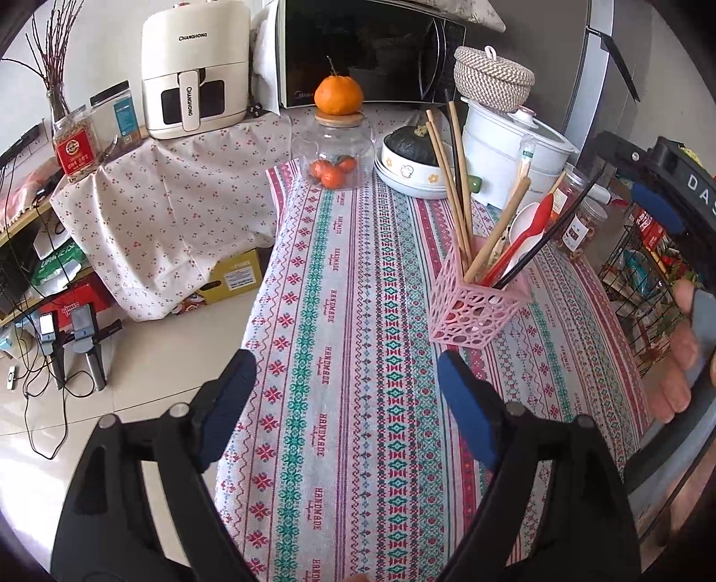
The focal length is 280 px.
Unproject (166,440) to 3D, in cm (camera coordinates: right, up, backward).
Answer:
(-5.0, -4.5, -5.6)

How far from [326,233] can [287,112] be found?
1.024 feet

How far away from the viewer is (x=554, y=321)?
12.13 inches

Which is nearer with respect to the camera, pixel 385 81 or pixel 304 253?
pixel 304 253

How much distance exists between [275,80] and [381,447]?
58.7 cm

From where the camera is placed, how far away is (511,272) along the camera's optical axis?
0.23 m

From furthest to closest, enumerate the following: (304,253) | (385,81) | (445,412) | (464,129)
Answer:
(385,81), (464,129), (304,253), (445,412)

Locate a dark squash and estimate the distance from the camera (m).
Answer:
[412, 157], 0.412 m

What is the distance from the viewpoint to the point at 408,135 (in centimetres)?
41.2

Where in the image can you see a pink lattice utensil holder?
[475,314]

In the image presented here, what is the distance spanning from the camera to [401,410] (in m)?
0.24

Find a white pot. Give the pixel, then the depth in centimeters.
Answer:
(506,157), 38.0 centimeters

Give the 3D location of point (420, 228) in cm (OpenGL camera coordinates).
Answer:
(11.6, 8.2, -41.0)

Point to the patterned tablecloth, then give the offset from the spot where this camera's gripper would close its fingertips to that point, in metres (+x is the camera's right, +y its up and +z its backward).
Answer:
[358, 358], offset (0.013, -0.043, -0.141)

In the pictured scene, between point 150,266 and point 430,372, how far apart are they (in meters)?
0.58

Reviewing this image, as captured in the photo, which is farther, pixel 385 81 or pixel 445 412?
pixel 385 81

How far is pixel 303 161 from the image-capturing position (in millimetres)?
444

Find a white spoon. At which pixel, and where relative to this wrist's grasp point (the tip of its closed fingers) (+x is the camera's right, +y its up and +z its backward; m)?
[524, 226], offset (0.170, 0.087, -0.088)

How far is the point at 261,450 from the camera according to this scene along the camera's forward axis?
7.95 inches

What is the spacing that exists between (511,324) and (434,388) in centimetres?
14.5

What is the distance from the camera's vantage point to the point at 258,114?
50.0cm

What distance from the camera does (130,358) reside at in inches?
21.06
